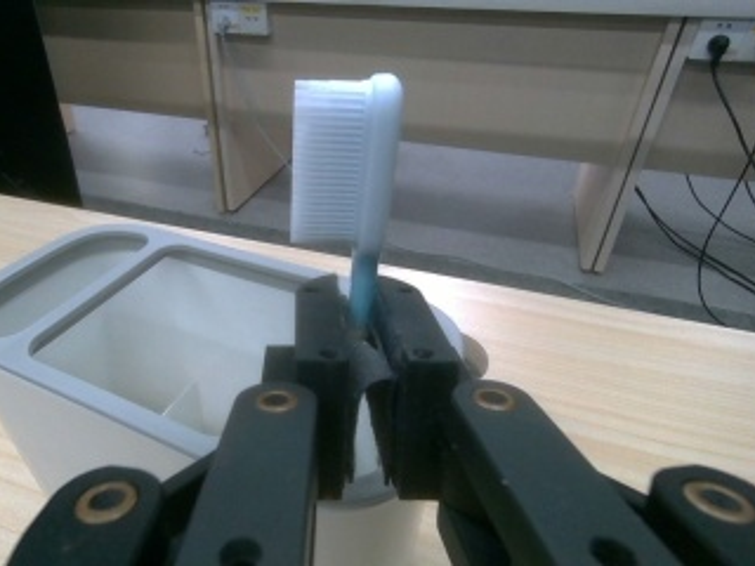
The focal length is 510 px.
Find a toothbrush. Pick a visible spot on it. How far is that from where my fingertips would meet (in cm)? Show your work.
Where the fingertips would meet: pixel (346, 312), depth ≈ 11.2 cm
Toothbrush: pixel (350, 152), depth ≈ 8.7 cm
Ahead = object depth - fingertip depth = 8.7 - 11.2 = -2.5 cm
Right of the fingertips ≈ -0.1 cm
Down from the fingertips ≈ -2.9 cm
Straight-line distance = √(ahead² + right² + down²) = √((-2.5)² + (-0.1)² + (-2.9)²) = 3.8 cm
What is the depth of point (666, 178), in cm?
196.2
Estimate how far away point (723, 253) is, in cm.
161.7
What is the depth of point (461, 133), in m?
1.414
